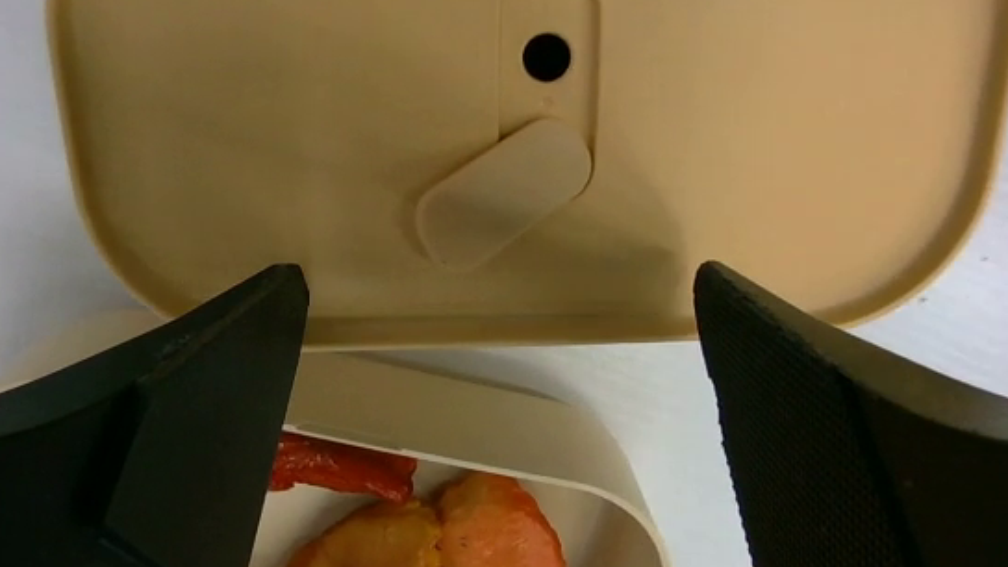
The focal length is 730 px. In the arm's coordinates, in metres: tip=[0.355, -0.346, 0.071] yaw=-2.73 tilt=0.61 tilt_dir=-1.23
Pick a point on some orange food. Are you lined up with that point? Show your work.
Orange food: at (425, 558)
Spot straight below the gripper: (493, 272)
Gap right in the picture ≈ -0.019 m
Gap up in the picture ≈ -0.094 m
Picture right, in the arm's axes = (cos(yaw), sin(yaw)) = (cos(-2.73), sin(-2.73)) = (-0.916, -0.400)
Picture up, in the arm's axes = (-sin(yaw), cos(yaw)) = (0.400, -0.916)
Move = gap right · picture right + gap up · picture up = -0.019 · (-0.916, -0.400) + (-0.094) · (0.400, -0.916) = (-0.020, 0.094) m
Goal = tip + move = (0.355, -0.346) + (-0.020, 0.094) = (0.335, -0.252) m
Length of the move = √((-0.020)² + 0.094²) = 0.096 m
Lined up (within 0.02 m)? 0.096 ≥ 0.02, so no
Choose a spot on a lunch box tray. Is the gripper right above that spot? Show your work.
Lunch box tray: at (601, 456)
Spot straight below the gripper: (493, 272)
Gap right in the picture ≈ 0.029 m
Gap up in the picture ≈ -0.064 m
Picture right, in the arm's axes = (cos(yaw), sin(yaw)) = (cos(-2.73), sin(-2.73)) = (-0.916, -0.400)
Picture up, in the arm's axes = (-sin(yaw), cos(yaw)) = (0.400, -0.916)
Move = gap right · picture right + gap up · picture up = 0.029 · (-0.916, -0.400) + (-0.064) · (0.400, -0.916) = (-0.052, 0.047) m
Goal = tip + move = (0.355, -0.346) + (-0.052, 0.047) = (0.303, -0.299) m
Length of the move = √((-0.052)² + 0.047²) = 0.070 m
Lined up (within 0.02 m)? 0.070 ≥ 0.02, so no
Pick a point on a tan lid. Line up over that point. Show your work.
Tan lid: at (351, 58)
Spot straight below the gripper: (493, 272)
Gap right in the picture ≈ -0.027 m
Gap up in the picture ≈ 0.046 m
Picture right, in the arm's axes = (cos(yaw), sin(yaw)) = (cos(-2.73), sin(-2.73)) = (-0.916, -0.400)
Picture up, in the arm's axes = (-sin(yaw), cos(yaw)) = (0.400, -0.916)
Move = gap right · picture right + gap up · picture up = -0.027 · (-0.916, -0.400) + 0.046 · (0.400, -0.916) = (0.043, -0.031) m
Goal = tip + move = (0.355, -0.346) + (0.043, -0.031) = (0.398, -0.377) m
Length of the move = √(0.043² + (-0.031)²) = 0.053 m
Already lined up (within 0.02 m)? 0.053 ≥ 0.02, so no
